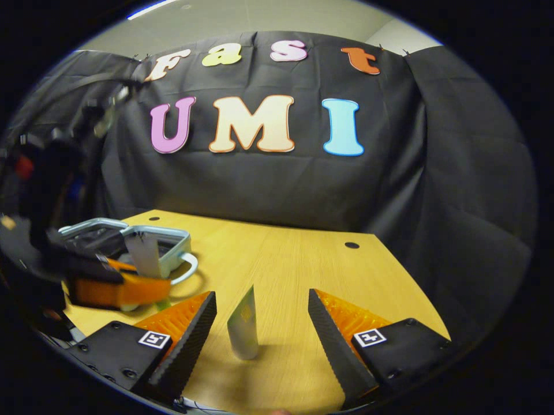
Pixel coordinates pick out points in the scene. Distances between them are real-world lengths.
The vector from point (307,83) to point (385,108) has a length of 398 mm.
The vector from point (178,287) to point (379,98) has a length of 1156 mm.
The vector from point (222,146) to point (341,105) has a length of 582 mm.
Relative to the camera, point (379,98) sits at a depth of 659 mm.
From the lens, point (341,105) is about 688 mm away.
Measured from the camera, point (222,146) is 746 mm away.
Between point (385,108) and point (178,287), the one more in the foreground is point (178,287).
